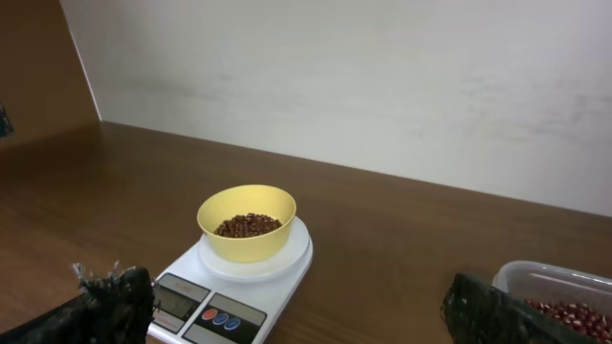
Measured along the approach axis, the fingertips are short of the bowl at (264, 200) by 31cm.
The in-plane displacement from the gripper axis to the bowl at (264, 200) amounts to 6cm to the left and 15cm down.
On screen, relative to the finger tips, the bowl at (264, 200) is higher.
